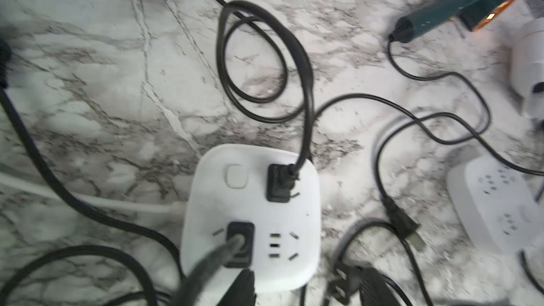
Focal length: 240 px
How much further along its pointing direction must the tool tip go to reach the level of the power strip located at <210, 200>?
Answer:
~4.7 centimeters
Horizontal alignment with the power strip located at <210, 200> requires moving which way, left or right?
Answer:
left
